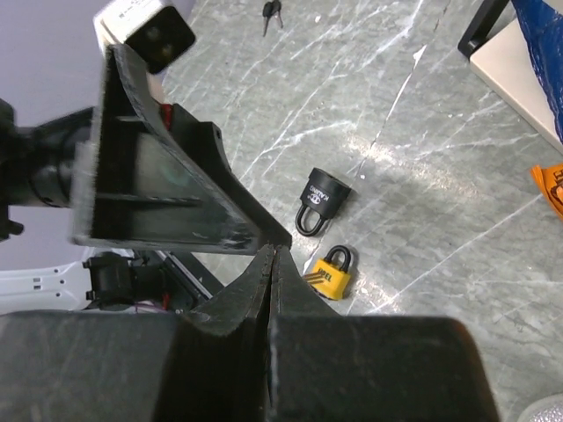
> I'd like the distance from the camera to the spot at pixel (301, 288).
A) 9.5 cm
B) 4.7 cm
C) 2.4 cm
A) 9.5 cm
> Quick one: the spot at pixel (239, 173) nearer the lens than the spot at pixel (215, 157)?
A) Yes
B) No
B) No
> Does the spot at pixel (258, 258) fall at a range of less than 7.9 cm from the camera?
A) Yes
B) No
B) No
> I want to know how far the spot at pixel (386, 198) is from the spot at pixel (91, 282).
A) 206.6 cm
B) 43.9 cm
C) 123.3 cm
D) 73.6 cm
B) 43.9 cm
